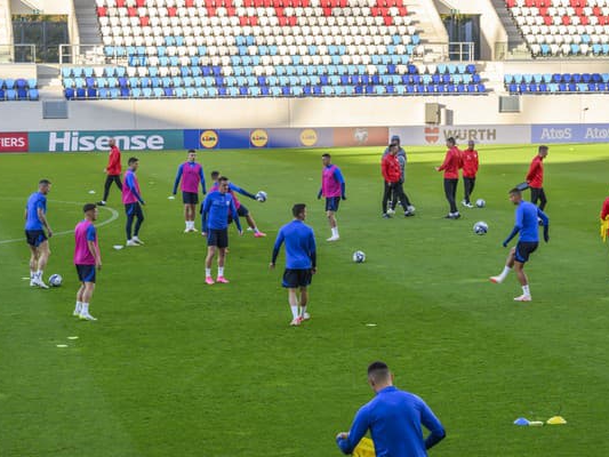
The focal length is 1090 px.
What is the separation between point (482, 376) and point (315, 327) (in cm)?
355

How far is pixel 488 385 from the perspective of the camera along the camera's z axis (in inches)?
524

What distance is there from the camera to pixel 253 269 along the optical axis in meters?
21.9

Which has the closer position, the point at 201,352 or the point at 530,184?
the point at 201,352

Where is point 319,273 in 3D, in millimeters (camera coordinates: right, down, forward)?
(287, 871, 21062)

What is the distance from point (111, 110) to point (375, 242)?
3360 cm

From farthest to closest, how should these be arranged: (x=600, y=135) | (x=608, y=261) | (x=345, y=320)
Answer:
(x=600, y=135)
(x=608, y=261)
(x=345, y=320)

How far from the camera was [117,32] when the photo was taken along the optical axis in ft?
203

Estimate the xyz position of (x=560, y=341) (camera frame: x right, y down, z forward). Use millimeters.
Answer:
(3628, 1595, 15456)

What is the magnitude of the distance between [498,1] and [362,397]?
6031cm

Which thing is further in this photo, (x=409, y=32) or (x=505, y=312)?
(x=409, y=32)

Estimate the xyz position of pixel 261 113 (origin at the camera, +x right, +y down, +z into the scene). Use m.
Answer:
(-2.30, -6.08, 57.79)

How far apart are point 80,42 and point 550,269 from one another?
46128mm

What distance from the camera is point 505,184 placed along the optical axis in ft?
121

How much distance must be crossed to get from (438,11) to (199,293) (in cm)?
5300

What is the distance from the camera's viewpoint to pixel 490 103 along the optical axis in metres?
60.3

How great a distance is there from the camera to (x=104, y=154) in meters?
51.9

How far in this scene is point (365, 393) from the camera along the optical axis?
515 inches

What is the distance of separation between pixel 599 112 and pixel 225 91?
20808 millimetres

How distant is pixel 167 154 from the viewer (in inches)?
2024

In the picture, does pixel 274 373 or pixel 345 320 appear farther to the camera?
pixel 345 320

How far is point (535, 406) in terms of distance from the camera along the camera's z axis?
12.5 metres

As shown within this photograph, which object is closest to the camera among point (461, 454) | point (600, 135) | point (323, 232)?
point (461, 454)
